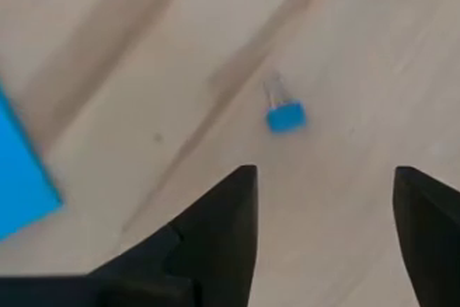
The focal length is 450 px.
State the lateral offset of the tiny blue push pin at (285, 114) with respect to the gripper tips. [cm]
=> 0.8 to the left
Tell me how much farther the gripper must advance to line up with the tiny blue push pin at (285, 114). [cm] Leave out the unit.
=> 8.9
